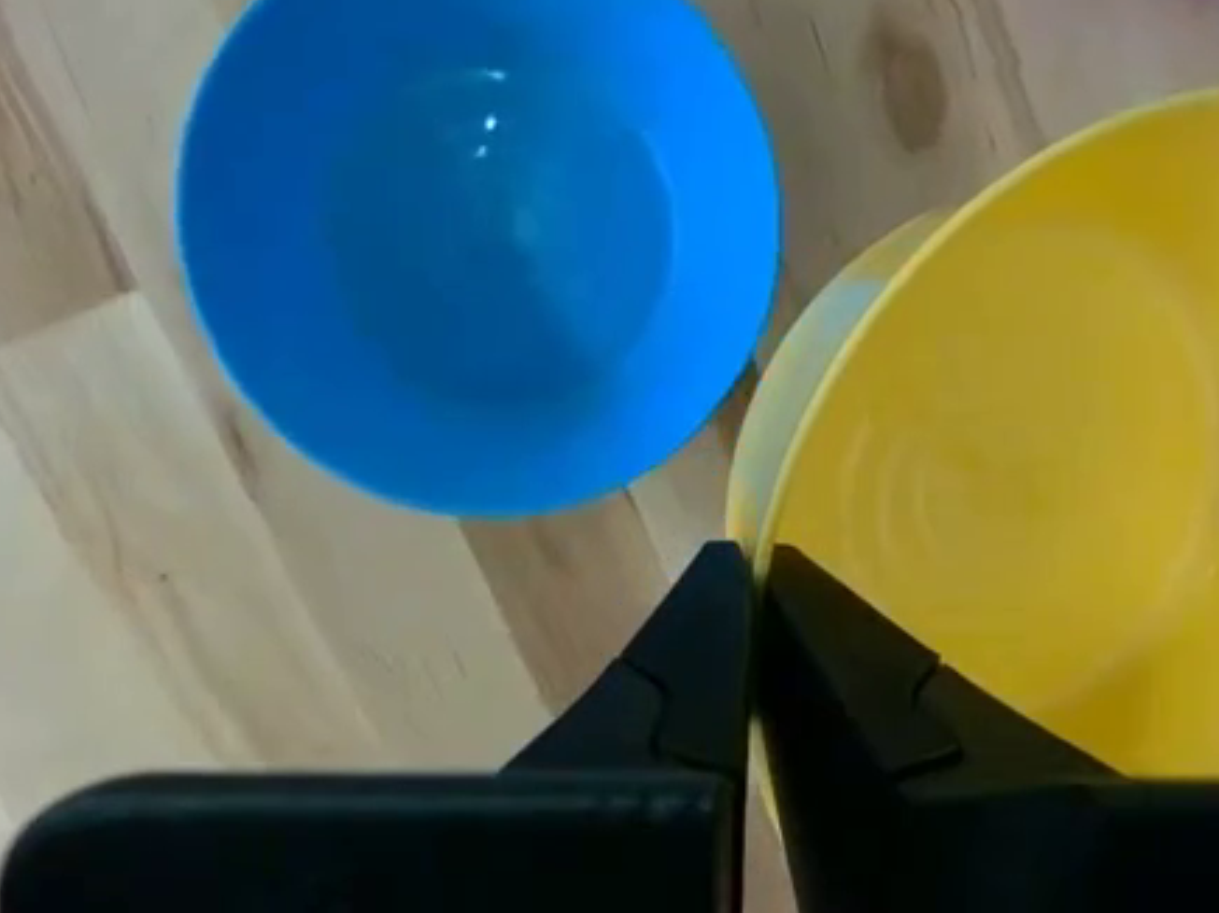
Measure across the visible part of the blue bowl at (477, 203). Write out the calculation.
True size ≈ 12.1 cm
Edges: (180, 224), (777, 224)
Size in pixels = 777 − 180 = 597 px
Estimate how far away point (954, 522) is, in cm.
14.6
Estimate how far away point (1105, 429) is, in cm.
14.9
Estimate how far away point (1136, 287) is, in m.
0.140
